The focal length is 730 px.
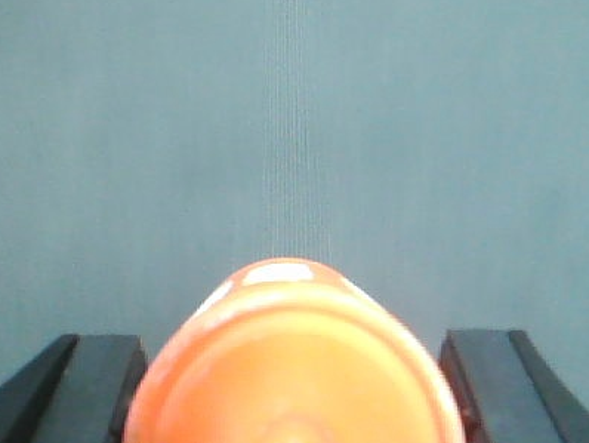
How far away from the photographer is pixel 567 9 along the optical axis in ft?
1.701

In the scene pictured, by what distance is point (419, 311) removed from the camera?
36.5 centimetres

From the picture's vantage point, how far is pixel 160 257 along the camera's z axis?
0.375 m

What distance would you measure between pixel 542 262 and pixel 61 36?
0.329m

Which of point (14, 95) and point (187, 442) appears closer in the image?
point (187, 442)

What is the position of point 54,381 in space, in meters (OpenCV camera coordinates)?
(-0.033, 0.022, 0.103)

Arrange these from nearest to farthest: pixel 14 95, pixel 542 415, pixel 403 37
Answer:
pixel 542 415
pixel 14 95
pixel 403 37

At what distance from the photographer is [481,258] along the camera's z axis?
38.6cm

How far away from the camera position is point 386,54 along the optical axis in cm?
47.8

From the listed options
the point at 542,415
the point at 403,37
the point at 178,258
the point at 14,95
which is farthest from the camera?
the point at 403,37

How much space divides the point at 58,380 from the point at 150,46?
0.398 meters

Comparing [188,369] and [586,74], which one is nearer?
[188,369]

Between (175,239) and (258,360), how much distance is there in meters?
0.287

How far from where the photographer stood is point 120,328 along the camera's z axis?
351mm

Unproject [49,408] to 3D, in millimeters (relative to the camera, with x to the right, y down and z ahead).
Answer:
(-32, 25, 98)

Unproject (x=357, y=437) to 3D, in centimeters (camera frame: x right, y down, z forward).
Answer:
(0.8, 2.9, 10.1)

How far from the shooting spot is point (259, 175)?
411mm

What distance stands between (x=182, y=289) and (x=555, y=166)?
0.743ft

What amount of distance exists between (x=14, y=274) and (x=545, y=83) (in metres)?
0.339

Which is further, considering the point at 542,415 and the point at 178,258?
the point at 178,258

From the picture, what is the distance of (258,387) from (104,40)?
416 mm

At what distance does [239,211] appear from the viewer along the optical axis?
39.6 centimetres

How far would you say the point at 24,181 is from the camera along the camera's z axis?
401 mm
